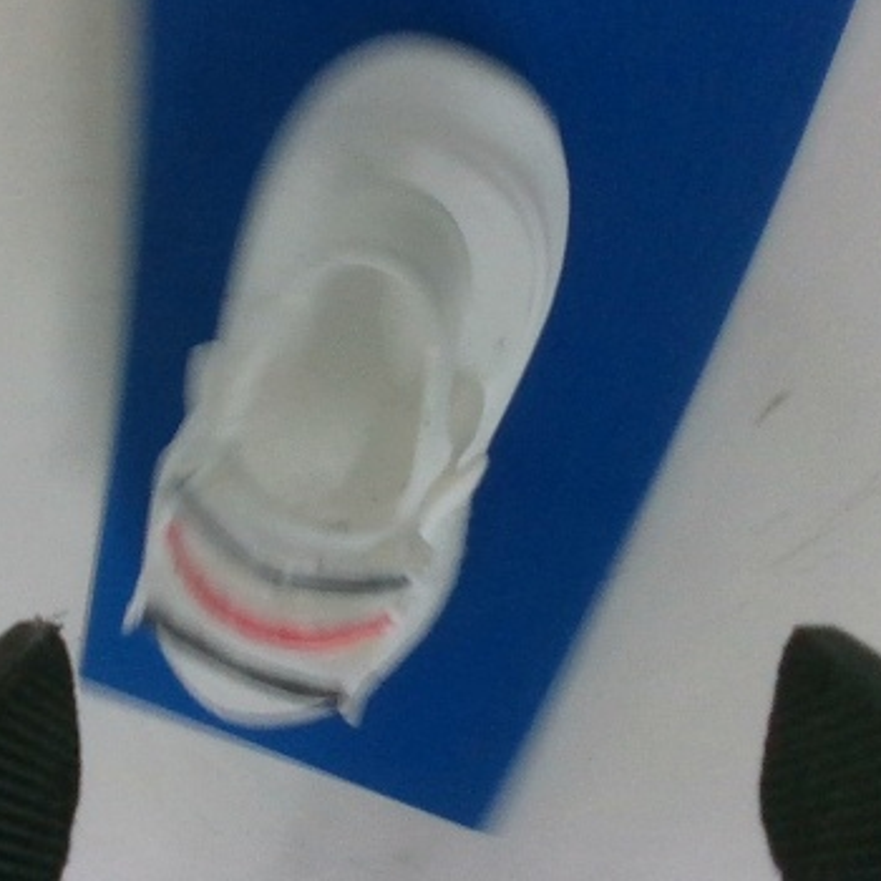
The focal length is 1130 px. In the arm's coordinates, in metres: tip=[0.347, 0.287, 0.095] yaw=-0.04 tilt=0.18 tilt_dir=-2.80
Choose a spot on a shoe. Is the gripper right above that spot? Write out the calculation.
Shoe: pixel (363, 406)
Going straight down, the gripper lands at: (460, 446)
Offset right in the picture ≈ -0.016 m
Offset up in the picture ≈ 0.006 m
Picture right, in the arm's axes = (cos(yaw), sin(yaw)) = (cos(-0.04), sin(-0.04)) = (0.999, -0.040)
Picture up, in the arm's axes = (-sin(yaw), cos(yaw)) = (0.040, 0.999)
Move = offset right · picture right + offset up · picture up = -0.016 · (0.999, -0.040) + 0.006 · (0.040, 0.999) = (-0.016, 0.007) m
New position = tip + move = (0.347, 0.287) + (-0.016, 0.007) = (0.331, 0.294) m
Length of the move = √((-0.016)² + 0.007²) = 0.017 m
Lined up (within 0.02 m)? 0.017 < 0.02, so yes
